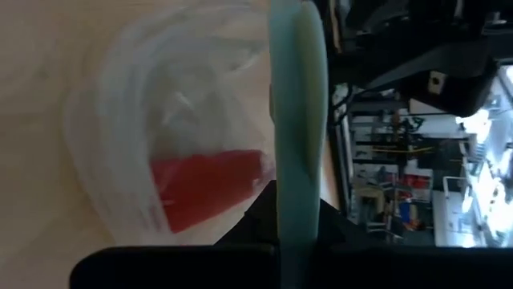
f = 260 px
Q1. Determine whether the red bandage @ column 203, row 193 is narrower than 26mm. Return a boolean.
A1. false

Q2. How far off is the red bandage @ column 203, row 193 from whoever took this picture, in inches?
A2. 7.3

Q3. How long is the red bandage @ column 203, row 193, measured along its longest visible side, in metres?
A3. 0.077

